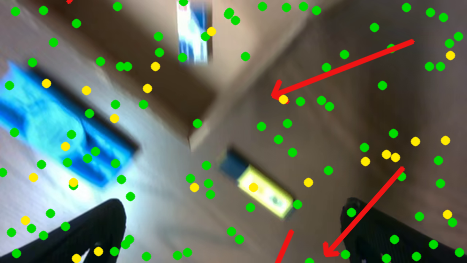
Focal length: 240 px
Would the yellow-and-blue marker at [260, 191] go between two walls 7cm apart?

yes

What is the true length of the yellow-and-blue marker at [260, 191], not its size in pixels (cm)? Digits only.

11.3

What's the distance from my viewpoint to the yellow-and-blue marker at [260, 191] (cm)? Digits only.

29.4

